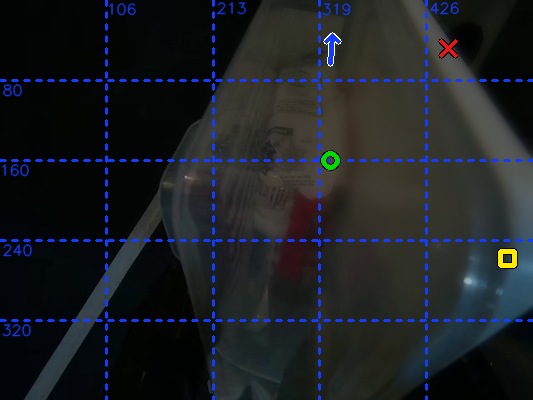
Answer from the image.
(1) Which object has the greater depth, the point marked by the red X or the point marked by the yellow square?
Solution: The point marked by the red X
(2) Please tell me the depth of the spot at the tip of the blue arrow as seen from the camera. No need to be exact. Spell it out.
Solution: Twenty-four centimetres
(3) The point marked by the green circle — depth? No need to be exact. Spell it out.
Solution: Sixteen centimetres
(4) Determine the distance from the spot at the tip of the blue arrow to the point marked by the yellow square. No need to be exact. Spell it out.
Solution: Twenty-one centimetres
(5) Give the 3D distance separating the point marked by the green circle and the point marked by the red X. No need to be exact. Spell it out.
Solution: Seven centimetres
